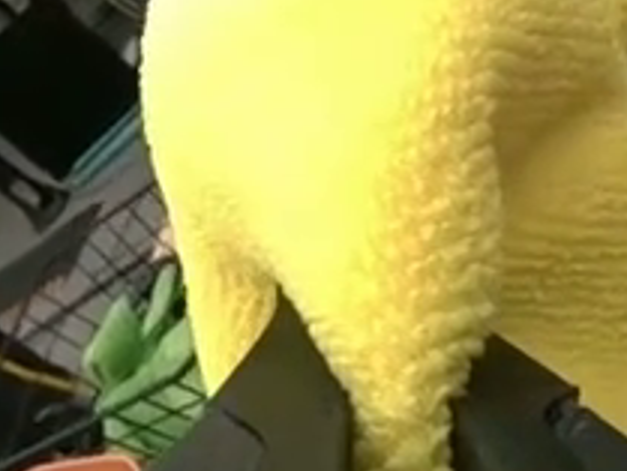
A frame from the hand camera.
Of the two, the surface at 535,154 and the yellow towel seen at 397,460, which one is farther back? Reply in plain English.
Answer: The more distant is the surface at 535,154.
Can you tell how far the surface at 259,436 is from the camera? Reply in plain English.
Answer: 69 millimeters, roughly.
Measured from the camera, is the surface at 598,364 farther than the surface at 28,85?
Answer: No
